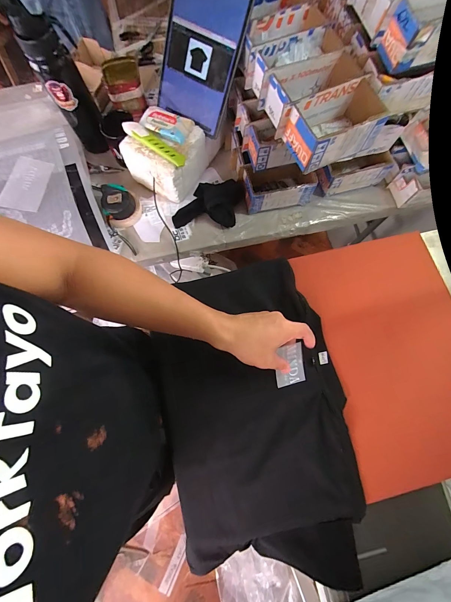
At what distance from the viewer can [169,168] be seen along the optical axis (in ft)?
1.863

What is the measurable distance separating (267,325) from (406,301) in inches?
12.21

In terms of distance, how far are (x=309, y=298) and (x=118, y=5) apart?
1.225 meters

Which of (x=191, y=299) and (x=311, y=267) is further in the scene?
(x=311, y=267)

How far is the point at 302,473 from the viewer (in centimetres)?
38.3

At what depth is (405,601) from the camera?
38.7 centimetres

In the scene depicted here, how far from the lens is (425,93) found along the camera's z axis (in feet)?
1.671

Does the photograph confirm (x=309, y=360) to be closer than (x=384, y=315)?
Yes

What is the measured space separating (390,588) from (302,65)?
891 millimetres

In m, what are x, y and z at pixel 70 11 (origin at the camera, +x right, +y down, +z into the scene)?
(-0.512, -0.952, 0.882)

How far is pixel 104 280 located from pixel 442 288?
1.909 ft

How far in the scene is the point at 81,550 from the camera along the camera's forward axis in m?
0.200

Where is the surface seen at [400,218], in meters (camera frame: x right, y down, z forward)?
(0.575, -0.269, 0.873)

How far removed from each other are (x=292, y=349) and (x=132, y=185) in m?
0.568

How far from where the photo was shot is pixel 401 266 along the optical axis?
1.634 feet

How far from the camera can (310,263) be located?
0.487 metres

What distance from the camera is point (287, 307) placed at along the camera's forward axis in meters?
0.458

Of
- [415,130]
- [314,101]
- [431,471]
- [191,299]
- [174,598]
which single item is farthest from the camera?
[174,598]

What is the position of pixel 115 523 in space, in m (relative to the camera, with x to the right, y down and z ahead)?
(-0.102, 0.206, 0.247)

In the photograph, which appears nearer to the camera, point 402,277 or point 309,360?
point 309,360

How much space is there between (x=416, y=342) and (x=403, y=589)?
37.8 centimetres

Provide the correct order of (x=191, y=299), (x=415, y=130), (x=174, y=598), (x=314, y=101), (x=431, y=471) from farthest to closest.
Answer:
(x=174, y=598)
(x=415, y=130)
(x=314, y=101)
(x=431, y=471)
(x=191, y=299)

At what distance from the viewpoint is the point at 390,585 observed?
0.415 meters
